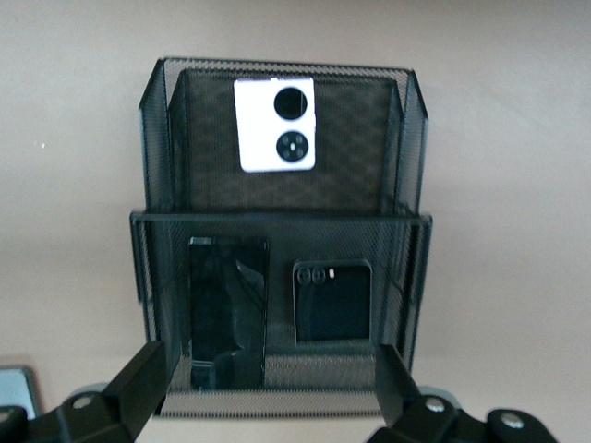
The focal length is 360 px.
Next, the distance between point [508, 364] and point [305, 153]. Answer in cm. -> roughly 44.0 centimetres
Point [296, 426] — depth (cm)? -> roughly 53.3 centimetres
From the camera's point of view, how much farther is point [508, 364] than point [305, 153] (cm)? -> roughly 16.7 centimetres
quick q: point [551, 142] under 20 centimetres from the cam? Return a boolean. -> false
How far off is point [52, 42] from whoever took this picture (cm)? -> roughly 39.1 centimetres
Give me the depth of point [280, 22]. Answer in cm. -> roughly 39.6 centimetres
